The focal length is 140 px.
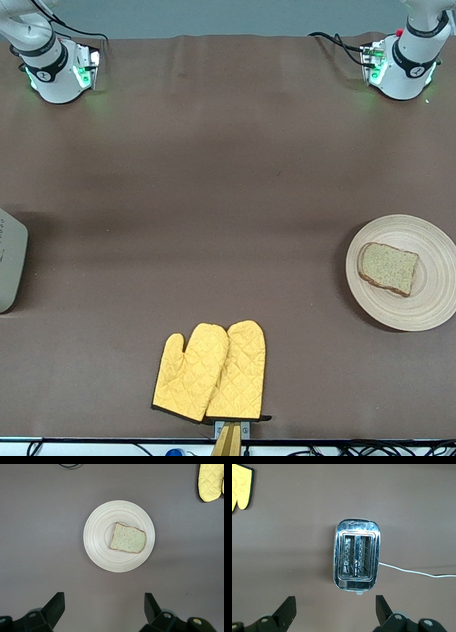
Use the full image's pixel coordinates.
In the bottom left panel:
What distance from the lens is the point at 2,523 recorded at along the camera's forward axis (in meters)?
0.605

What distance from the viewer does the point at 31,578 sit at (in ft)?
2.084

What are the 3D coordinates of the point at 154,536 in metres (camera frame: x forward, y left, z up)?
(0.582, -0.179, 0.055)

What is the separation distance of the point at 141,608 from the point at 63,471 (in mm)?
717

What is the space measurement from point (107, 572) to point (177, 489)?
0.485 metres

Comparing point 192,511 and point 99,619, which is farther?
point 99,619

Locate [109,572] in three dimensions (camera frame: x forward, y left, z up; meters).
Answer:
(0.635, 0.017, -0.107)

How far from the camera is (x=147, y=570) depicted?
0.632 m

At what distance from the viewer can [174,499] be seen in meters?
0.591

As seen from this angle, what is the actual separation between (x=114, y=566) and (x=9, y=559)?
48.9cm

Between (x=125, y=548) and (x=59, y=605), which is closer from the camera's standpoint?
(x=59, y=605)

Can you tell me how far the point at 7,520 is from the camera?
1.981 feet

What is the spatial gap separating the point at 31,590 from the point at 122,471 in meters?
0.682

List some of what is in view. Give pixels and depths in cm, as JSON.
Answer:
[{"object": "plate", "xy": [98, 539], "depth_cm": 60.1}, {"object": "bread", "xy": [128, 538], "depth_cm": 58.2}]

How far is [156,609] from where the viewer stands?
11.7 cm

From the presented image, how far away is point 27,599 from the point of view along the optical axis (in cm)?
64.8

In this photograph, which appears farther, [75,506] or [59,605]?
[75,506]

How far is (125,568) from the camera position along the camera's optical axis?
2.002 ft
